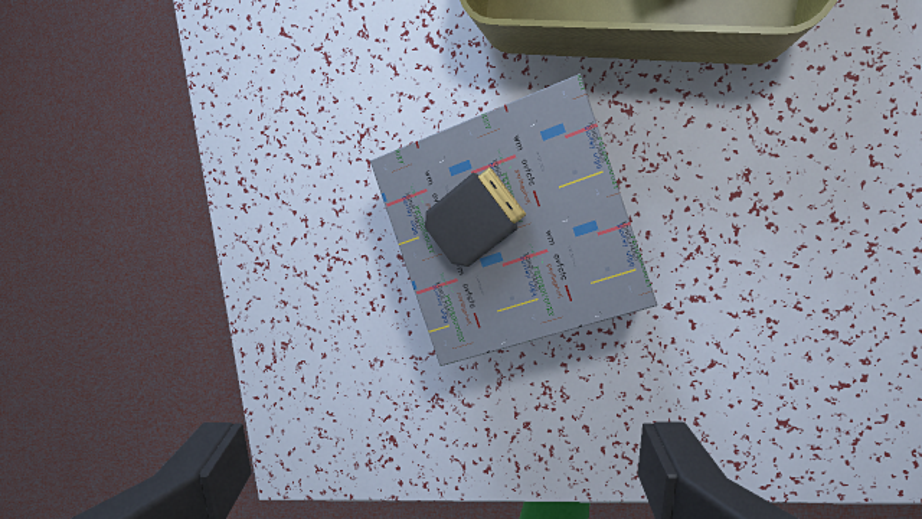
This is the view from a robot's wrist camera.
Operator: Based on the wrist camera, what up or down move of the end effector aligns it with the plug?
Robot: 9 mm up.
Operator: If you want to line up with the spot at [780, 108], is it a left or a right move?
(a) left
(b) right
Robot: b
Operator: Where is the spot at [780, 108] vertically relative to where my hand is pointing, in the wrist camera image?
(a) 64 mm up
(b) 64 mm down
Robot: a
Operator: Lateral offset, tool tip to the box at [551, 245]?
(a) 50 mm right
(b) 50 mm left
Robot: a
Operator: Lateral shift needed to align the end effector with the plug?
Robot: 6 mm right.
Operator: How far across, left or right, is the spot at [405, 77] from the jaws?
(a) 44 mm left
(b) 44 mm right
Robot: a
